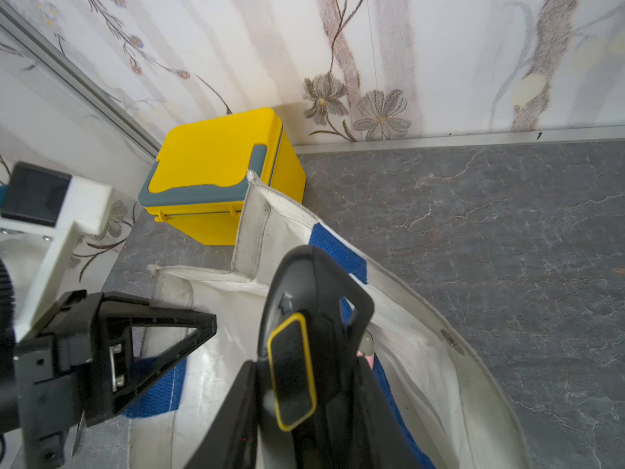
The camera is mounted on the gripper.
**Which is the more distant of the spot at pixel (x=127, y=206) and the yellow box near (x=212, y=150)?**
The spot at pixel (x=127, y=206)

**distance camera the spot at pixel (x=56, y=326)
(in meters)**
About 0.135 meters

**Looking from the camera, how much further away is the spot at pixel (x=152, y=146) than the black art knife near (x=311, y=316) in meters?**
About 0.617 meters

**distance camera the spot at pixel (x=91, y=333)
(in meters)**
About 0.135 meters

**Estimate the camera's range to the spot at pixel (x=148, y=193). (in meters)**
About 0.388 meters

